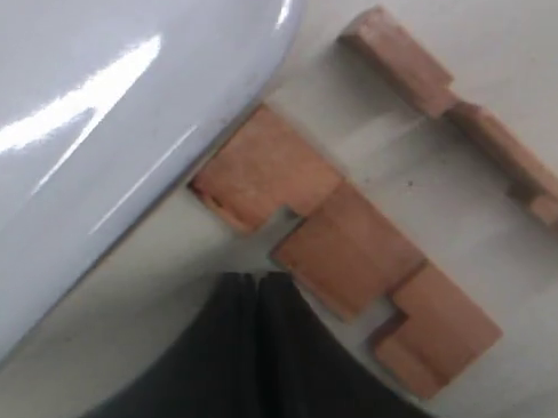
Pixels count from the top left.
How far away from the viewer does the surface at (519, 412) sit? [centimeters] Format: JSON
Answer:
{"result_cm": 13.8}
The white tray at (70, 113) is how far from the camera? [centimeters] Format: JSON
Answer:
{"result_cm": 11.8}
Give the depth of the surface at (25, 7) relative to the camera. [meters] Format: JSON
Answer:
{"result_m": 0.113}
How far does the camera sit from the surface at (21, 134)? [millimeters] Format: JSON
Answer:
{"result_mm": 120}
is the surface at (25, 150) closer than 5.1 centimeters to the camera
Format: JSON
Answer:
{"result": false}
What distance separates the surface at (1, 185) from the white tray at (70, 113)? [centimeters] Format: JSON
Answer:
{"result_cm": 2.3}
